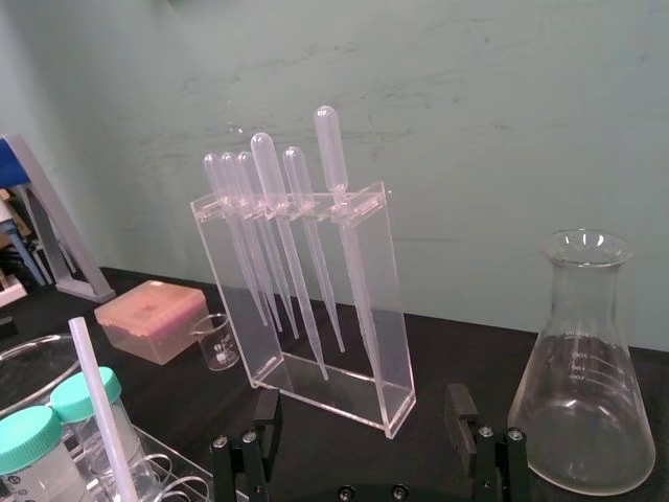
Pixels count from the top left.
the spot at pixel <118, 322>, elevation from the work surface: 1.9 inches
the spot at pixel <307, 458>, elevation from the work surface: 0.0 inches
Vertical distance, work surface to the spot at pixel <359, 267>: 5.7 inches
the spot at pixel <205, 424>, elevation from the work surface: 0.0 inches
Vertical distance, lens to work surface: 10.1 inches
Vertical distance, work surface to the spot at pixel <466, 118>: 6.4 inches
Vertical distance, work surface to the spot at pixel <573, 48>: 9.1 inches
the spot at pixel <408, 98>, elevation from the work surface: 8.0 inches
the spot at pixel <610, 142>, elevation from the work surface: 4.6 inches
